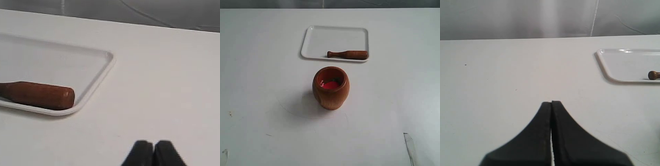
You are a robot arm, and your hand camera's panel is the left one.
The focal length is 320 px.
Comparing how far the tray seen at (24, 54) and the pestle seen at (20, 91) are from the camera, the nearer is the pestle.
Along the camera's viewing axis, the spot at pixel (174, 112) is 17.6 inches out.
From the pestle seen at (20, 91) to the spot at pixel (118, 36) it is 10.9 inches.
